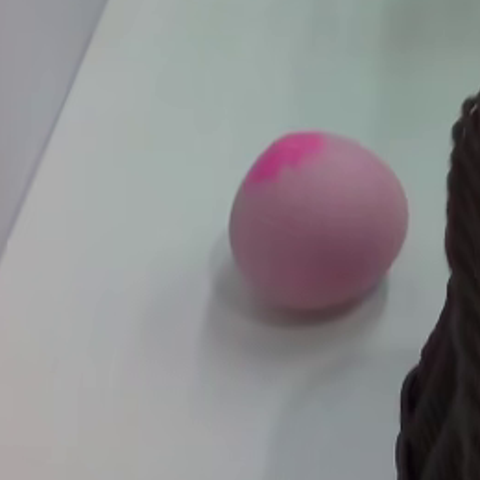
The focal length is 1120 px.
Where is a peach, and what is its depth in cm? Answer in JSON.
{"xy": [318, 222], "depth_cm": 38.6}
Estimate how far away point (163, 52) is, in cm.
55.6
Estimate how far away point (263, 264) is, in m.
0.399
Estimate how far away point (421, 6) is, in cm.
56.8
